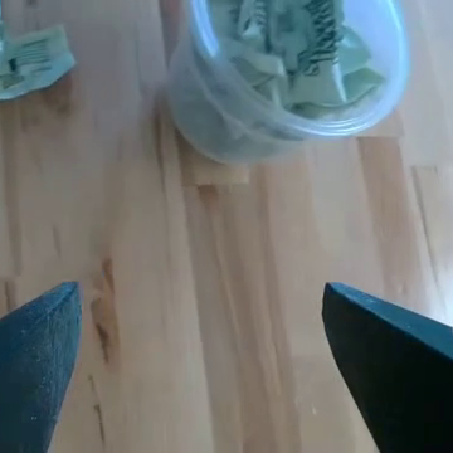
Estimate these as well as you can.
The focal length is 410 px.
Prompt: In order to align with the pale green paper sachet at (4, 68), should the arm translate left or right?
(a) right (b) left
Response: b

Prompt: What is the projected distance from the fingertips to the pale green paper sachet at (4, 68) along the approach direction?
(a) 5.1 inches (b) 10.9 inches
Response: a

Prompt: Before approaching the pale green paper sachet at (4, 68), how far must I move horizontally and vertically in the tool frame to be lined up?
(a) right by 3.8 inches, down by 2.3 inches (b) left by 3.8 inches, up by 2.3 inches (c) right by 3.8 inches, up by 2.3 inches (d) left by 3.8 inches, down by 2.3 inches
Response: b

